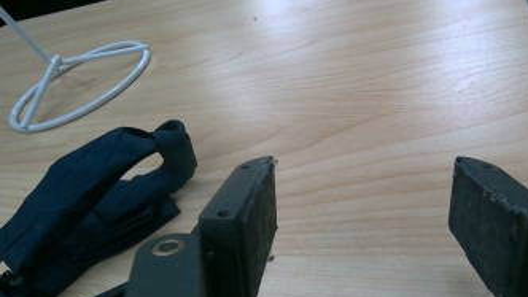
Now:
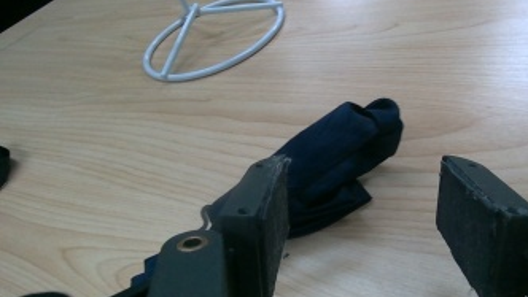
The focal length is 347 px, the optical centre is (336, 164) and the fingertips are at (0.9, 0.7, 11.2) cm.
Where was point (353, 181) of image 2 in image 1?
[165, 198]
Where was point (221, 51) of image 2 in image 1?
[86, 97]
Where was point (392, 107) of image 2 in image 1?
[179, 127]
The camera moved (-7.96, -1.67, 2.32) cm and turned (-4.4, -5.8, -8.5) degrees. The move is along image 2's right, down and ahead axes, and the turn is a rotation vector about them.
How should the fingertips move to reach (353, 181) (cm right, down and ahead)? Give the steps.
Same point in image 1: (165, 198)
Lens distortion: small
Without the rotation = (165, 198) rotated by (4.4, 5.8, 8.5) degrees = (206, 149)
Shift in x = 206 - 353 = -147 px
Pixels from centre = 206 - 336 = -130 px
Depth = (focal length * move right - pixels from centre * move ahead) / shift = (347 * (-7.96) - (-130) * 2.32) / (-147) = (-2762.12 - (-301.6)) / (-147) = -2460.52 / (-147) = 16.7 cm
Right of the camera = (x - centre x) * depth / focal length = (353 - 336) * 16.7 / 347 = 0.8 cm
Down from the camera = (y - centre y) * depth / focal length = (181 - 164) * 16.7 / 347 = 0.8 cm
Offset = (right, down, depth) - fingertips = (0.8, 0.8, 16.7) - (0.9, 0.7, 11.2) = (-0.1, 0.1, 5.5) cm
Is that point where the fingertips would close? no
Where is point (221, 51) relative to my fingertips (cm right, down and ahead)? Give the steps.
Same point in image 1: (86, 97)
Lens distortion: small
Without the rotation = (86, 97) rotated by (4.4, 5.8, 8.5) degrees = (145, 42)
Shift in x = 145 - 221 = -76 px
Pixels from centre = 145 - 336 = -191 px
Depth = (focal length * move right - pixels from centre * move ahead) / shift = (347 * (-7.96) - (-191) * 2.32) / (-76) = (-2762.12 - (-443.12)) / (-76) = -2319 / (-76) = 30.5 cm
Right of the camera = (x - centre x) * depth / focal length = (221 - 336) * 30.5 / 347 = -10.1 cm
Down from the camera = (y - centre y) * depth / focal length = (51 - 164) * 30.5 / 347 = -9.9 cm
Offset = (right, down, depth) - fingertips = (-10.1, -9.9, 30.5) - (0.9, 0.7, 11.2) = (-11.0, -10.6, 19.3) cm
Is that point where the fingertips would close? no
